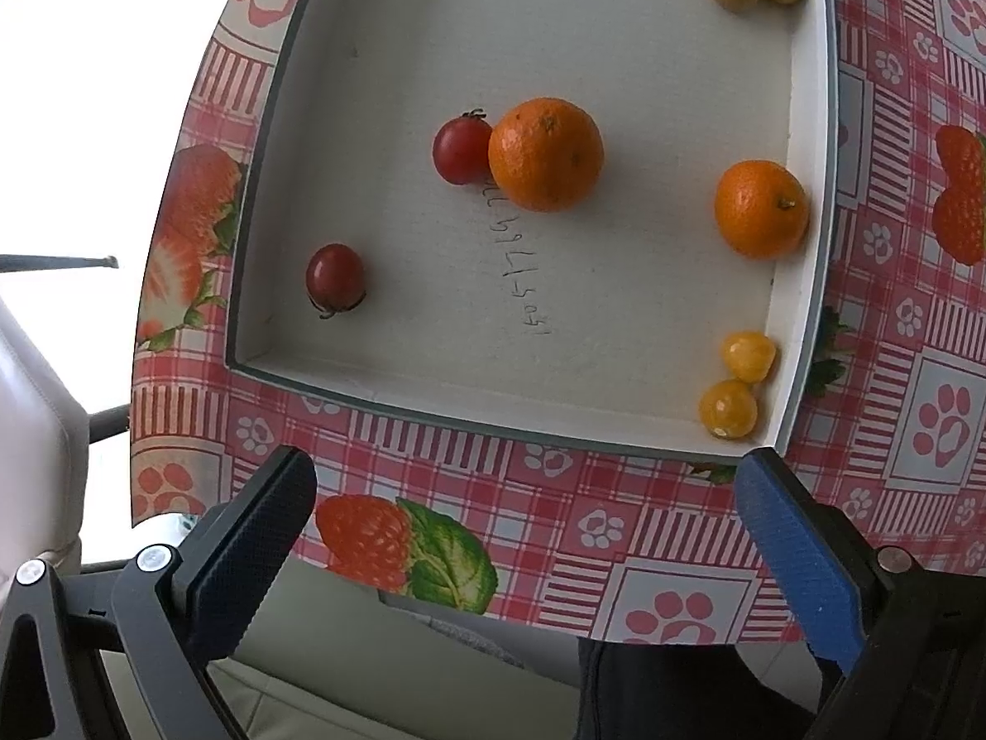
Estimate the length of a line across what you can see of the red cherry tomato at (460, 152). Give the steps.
True size ≈ 2.6 cm
Endpoints: (459, 184), (463, 114)
Apparent size = √((463 − 459)² + (184 − 114)²) = 70 px
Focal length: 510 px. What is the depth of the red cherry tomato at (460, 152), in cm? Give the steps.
Distance = focal length × true size / apparent size = 510 × 2.6 / 70 = 18.9 cm
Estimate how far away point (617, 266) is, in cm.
19.8
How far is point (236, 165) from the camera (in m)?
0.193
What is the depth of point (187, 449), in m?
0.198
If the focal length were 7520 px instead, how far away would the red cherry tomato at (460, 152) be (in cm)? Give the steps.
Distance = focal length × true size / apparent size = 7520 × 2.6 / 70 = 279.3 cm
